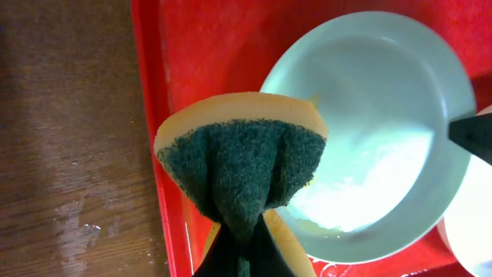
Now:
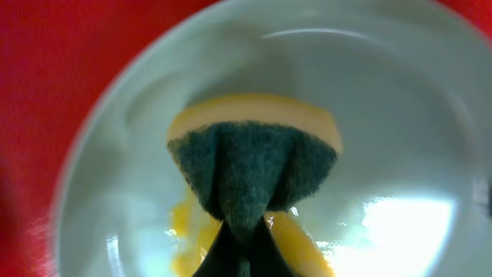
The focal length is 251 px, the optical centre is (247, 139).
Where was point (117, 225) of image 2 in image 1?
hidden
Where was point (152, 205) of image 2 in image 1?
hidden
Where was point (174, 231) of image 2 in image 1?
hidden
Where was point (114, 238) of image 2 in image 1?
hidden
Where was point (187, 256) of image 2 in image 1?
hidden
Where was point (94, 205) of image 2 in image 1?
hidden
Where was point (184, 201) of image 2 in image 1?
hidden
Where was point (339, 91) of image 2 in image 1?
[349, 80]
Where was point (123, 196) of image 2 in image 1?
hidden
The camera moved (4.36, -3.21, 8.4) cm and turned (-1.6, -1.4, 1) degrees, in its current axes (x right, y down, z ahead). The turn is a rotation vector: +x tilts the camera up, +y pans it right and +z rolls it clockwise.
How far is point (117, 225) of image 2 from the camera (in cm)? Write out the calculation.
Same point in image 1: hidden, so can't triangulate
Depth ~ 10.2 cm
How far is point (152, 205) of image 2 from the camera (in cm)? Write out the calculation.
Same point in image 1: hidden, so can't triangulate
Depth ~ 10.3 cm
